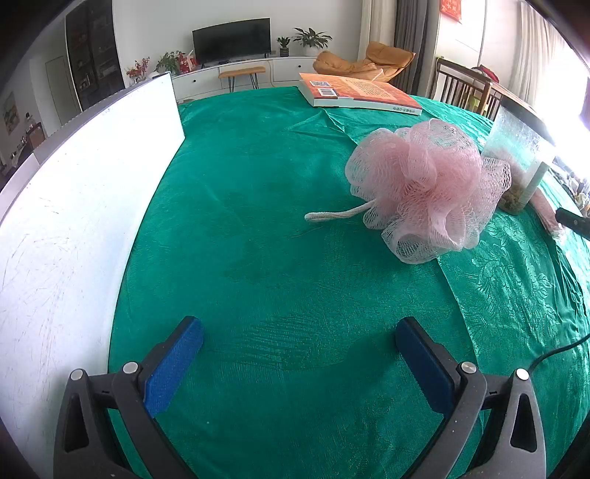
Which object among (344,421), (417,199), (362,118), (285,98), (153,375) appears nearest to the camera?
(153,375)

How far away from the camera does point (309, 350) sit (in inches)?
4.15

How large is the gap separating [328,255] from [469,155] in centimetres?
10.4

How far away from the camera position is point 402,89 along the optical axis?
6.075ft

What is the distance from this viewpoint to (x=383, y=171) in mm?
118

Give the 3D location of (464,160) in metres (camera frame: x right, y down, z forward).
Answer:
(0.087, -0.049, 0.089)

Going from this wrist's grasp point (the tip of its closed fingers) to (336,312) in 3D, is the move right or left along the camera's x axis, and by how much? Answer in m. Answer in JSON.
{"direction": "right", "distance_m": 0.021}

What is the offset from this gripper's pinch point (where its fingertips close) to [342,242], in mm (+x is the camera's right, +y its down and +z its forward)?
(29, -42, 14)

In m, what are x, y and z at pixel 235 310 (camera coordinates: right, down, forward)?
(-0.034, 0.030, 0.118)

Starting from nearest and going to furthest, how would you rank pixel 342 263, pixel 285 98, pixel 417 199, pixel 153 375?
1. pixel 153 375
2. pixel 417 199
3. pixel 342 263
4. pixel 285 98

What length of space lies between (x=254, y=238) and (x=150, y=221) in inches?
3.80

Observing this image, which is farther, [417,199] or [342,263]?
[342,263]

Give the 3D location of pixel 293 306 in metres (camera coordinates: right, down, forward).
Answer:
(-0.002, 0.028, 0.120)

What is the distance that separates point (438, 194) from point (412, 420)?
0.116 m

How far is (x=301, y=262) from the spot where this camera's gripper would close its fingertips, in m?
0.031

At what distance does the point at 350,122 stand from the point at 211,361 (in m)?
0.305

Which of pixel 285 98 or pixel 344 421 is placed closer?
pixel 344 421

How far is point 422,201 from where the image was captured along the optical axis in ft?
0.347

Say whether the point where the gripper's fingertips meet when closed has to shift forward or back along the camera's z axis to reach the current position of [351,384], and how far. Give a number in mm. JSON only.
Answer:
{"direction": "back", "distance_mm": 36}

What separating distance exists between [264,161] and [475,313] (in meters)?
0.215

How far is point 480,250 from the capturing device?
0.462ft

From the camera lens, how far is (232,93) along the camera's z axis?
0.376m

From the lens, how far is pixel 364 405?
88 millimetres

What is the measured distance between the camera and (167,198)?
0.576ft

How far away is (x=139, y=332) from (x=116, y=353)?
2.4 cm

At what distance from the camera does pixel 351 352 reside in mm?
104

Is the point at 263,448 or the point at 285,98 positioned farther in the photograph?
the point at 285,98
